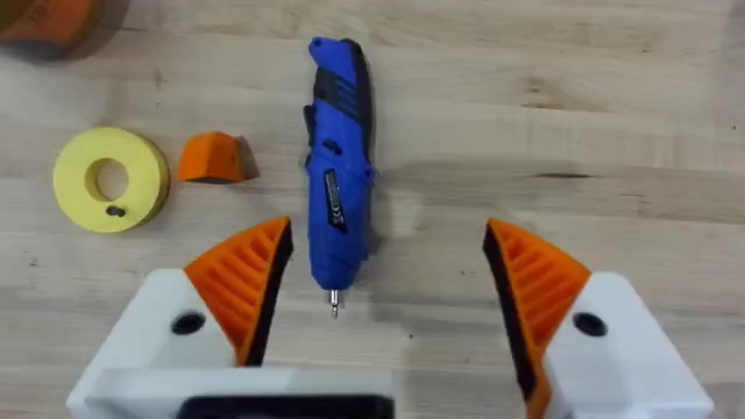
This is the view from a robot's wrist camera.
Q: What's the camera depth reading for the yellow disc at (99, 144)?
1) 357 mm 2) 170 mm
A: 1) 357 mm
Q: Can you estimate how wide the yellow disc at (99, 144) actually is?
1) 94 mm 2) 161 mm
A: 1) 94 mm
